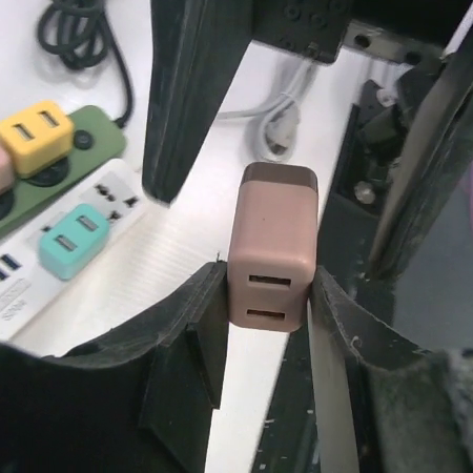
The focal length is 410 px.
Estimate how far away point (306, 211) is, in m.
0.129
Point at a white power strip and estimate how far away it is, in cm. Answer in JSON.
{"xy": [4, 284], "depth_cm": 26.9}
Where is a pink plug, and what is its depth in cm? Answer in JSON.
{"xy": [272, 231], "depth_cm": 12.3}
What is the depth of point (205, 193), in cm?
39.8
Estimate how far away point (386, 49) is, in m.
0.153
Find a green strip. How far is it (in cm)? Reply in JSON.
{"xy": [99, 137], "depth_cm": 32.8}
